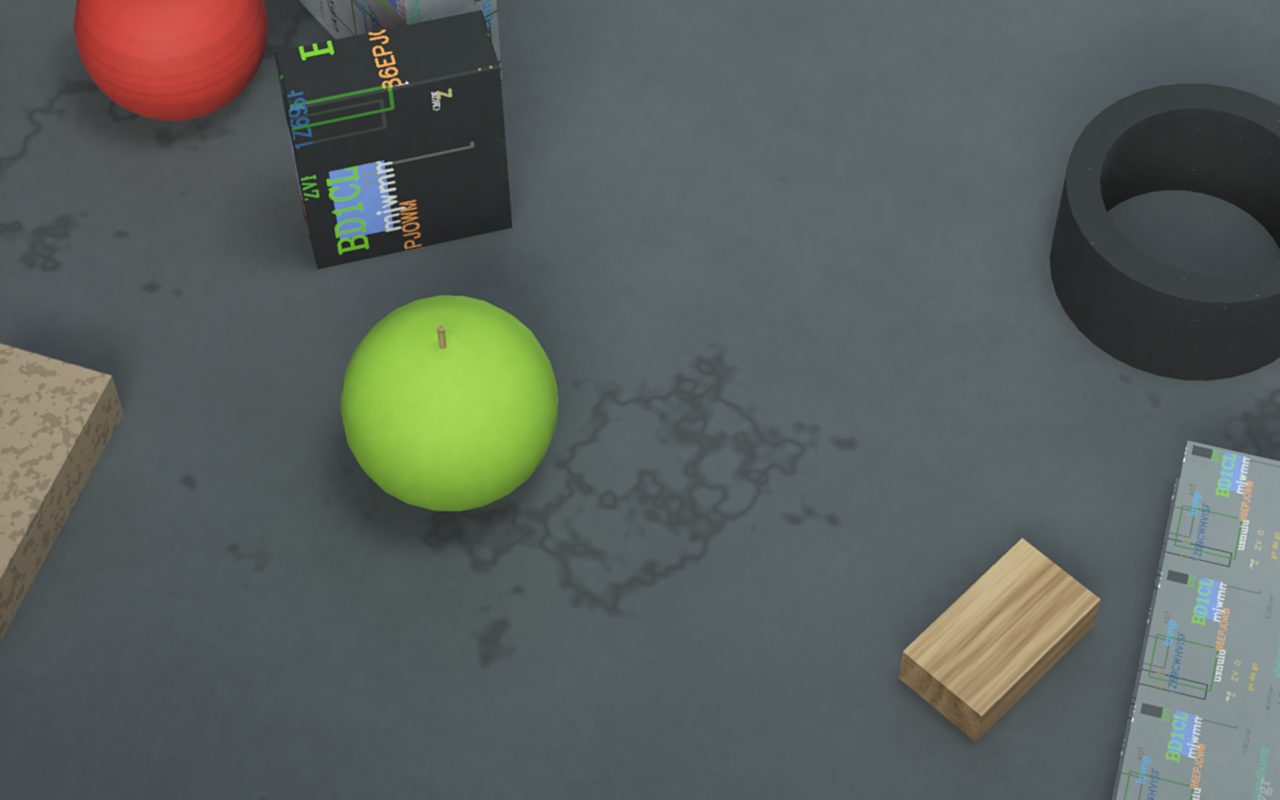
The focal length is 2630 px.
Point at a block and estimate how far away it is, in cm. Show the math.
Location: (998, 639)
Edges: (931, 704), (1065, 572)
Span in the image = √((1065 - 931)² + (704 - 572)²) = 188 px
Real span ≈ 6.5 cm
Distance = focal length × real span / span in the image = 2630 × 6.5 / 188 = 90.9 cm
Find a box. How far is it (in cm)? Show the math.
Location: (397, 138)
Edges: (294, 161), (503, 118)
Span in the image = √((503 - 294)² + (161 - 118)²) = 213 px
Real span ≈ 7.6 cm
Distance = focal length × real span / span in the image = 2630 × 7.6 / 213 = 93.8 cm
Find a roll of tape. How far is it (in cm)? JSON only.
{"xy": [1148, 292], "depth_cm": 92.0}
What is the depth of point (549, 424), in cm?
89.7
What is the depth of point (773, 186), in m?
1.005
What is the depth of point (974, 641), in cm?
87.3
